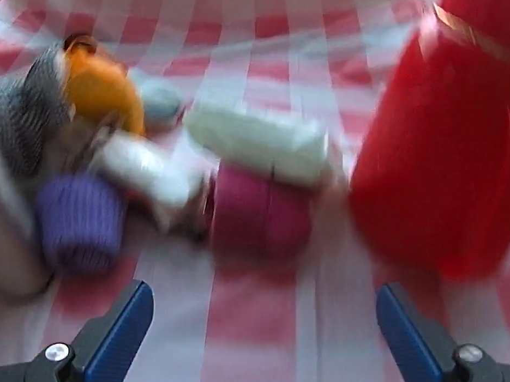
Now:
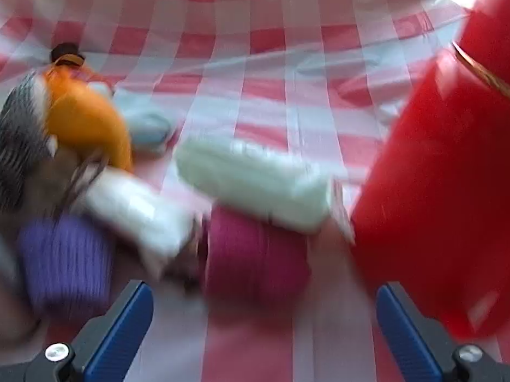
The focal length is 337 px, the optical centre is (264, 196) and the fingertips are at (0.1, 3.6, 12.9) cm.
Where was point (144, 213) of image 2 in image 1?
[155, 168]
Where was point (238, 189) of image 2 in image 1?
[243, 146]
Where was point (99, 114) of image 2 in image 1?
[115, 81]
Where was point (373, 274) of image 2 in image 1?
[372, 231]
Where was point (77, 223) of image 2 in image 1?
[92, 179]
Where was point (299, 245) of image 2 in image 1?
[301, 201]
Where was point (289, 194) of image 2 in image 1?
[290, 148]
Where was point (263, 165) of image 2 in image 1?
[266, 123]
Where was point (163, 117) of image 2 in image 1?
[173, 93]
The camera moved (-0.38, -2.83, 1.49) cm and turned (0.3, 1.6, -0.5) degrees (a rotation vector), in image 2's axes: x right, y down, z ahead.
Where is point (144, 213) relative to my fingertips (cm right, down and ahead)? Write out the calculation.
Same point in image 1: (155, 168)
Lens distortion: small
Corrected for the turn = (155, 168) rotated by (-0.3, -1.6, 0.5) degrees = (145, 169)
Disparity in y = 169 - 213 = -44 px
Pixels from centre = 169 - 196 = -27 px
Depth = (focal length * move down - pixels from centre * move ahead) / disparity = (337 * (-2.83) - (-27) * 1.49) / (-44) = (-953.71 - (-40.23)) / (-44) = -913.48 / (-44) = 20.8 cm
Right of the camera ≈ -7.8 cm
Down from the camera ≈ 1.1 cm
From the fingertips = (right, down, depth) - fingertips = (-7.8, 1.1, 20.8) - (0.1, 3.6, 12.9) = (-7.9, -2.5, 7.9) cm
Would closing now pinch that exact spot? no
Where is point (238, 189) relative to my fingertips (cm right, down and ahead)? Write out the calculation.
Same point in image 1: (243, 146)
Lens distortion: small
Corrected for the turn = (243, 146) rotated by (-0.3, -1.6, 0.5) degrees = (234, 147)
Disparity in y = 147 - 189 = -42 px
Pixels from centre = 147 - 196 = -49 px
Depth = (focal length * move down - pixels from centre * move ahead) / disparity = (337 * (-2.83) - (-49) * 1.49) / (-42) = (-953.71 - (-73.01)) / (-42) = -880.7 / (-42) = 21.0 cm
Right of the camera = (x - centre x) * depth / focal length = (238 - 264) * 21.0 / 337 = -1.6 cm
Down from the camera = (y - centre y) * depth / focal length = (189 - 196) * 21.0 / 337 = -0.4 cm
From the fingertips = (right, down, depth) - fingertips = (-1.6, -0.4, 21.0) - (0.1, 3.6, 12.9) = (-1.7, -4.0, 8.1) cm
Would closing now pinch that exact spot? no
